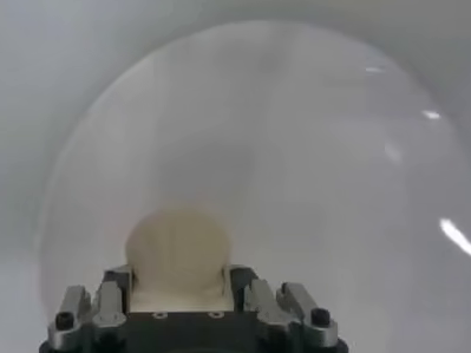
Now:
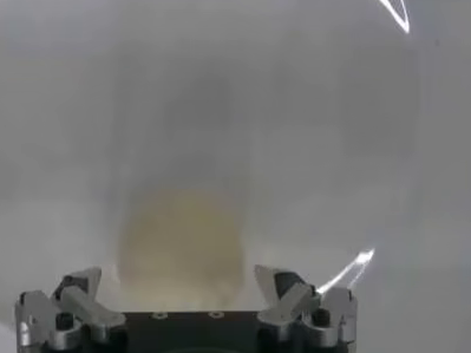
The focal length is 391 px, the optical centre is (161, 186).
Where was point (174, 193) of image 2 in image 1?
hidden
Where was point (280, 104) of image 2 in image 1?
[360, 250]
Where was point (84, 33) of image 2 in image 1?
[197, 187]
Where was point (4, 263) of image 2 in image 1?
out of view
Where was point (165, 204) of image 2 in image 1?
hidden
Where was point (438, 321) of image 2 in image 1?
out of view
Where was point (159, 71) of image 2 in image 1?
[257, 219]
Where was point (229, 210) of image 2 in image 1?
hidden
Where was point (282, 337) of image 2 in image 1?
on the gripper
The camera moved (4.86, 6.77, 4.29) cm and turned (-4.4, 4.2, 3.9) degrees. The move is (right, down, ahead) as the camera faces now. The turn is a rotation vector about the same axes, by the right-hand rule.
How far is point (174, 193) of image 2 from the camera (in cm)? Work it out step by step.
In image 1: hidden, so can't triangulate
Depth: about 24.5 cm
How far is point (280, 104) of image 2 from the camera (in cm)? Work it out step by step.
In image 1: (360, 250)
Lens distortion: small
With the camera's turn undone = (360, 250) rotated by (4.4, -4.2, -3.9) degrees = (326, 206)
Shift in y = 206 - 104 = 102 px
Pixels from centre = 206 - 186 = 20 px
Depth = (focal length * move down - pixels from centre * move ahead) / shift = (391 * 6.77 - 20 * 4.29) / 102 = (2647.07 - 85.8) / 102 = 2561.27 / 102 = 25.1 cm
